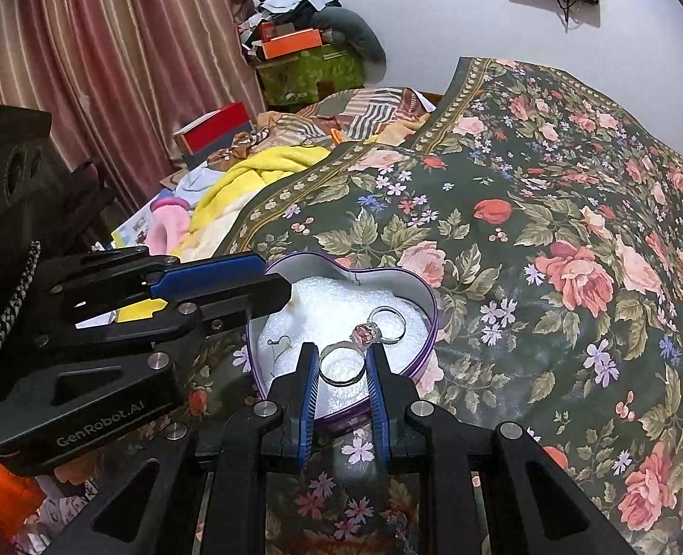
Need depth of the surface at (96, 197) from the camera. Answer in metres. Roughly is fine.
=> Roughly 0.94 m.
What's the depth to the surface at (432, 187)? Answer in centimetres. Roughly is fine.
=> Roughly 23 cm.
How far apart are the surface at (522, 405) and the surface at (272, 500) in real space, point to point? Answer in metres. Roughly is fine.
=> Roughly 0.14 m.
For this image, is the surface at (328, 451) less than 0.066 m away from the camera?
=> No.
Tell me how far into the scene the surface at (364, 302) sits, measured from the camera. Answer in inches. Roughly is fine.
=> Roughly 6 in.
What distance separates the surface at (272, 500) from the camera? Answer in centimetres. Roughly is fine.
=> Roughly 11 cm.
